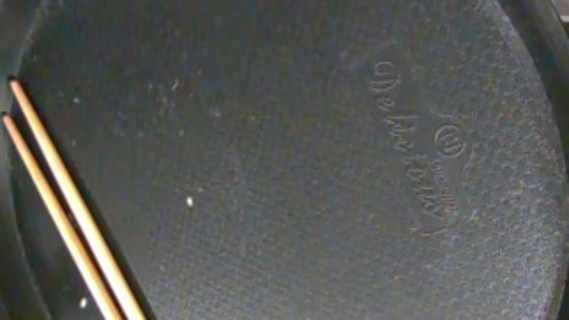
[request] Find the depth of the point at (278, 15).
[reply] Approximately 28.1 cm.
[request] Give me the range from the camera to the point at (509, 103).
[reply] 23.1 cm or so.
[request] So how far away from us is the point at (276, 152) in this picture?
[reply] Roughly 29.0 cm.
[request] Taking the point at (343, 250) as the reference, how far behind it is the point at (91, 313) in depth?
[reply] 8.9 cm, approximately.
